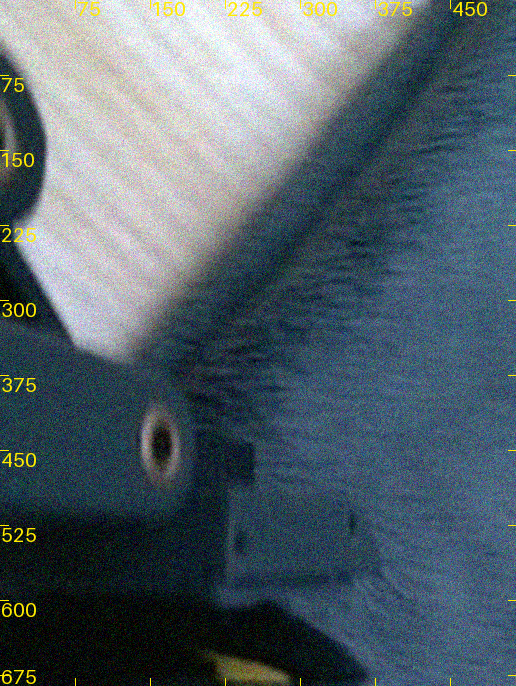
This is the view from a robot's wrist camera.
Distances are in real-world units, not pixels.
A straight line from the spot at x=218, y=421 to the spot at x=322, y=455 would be 1.5 cm long.
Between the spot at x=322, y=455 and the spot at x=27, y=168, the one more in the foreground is the spot at x=27, y=168.
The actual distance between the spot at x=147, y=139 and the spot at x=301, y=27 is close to 3.8 cm.
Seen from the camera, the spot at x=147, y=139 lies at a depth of 14.1 cm.
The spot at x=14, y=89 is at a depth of 6.8 cm.
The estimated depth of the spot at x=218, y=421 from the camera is 10.2 cm.
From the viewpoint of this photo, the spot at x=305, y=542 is 8.5 cm away.
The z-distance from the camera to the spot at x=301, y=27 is 16.2 cm.
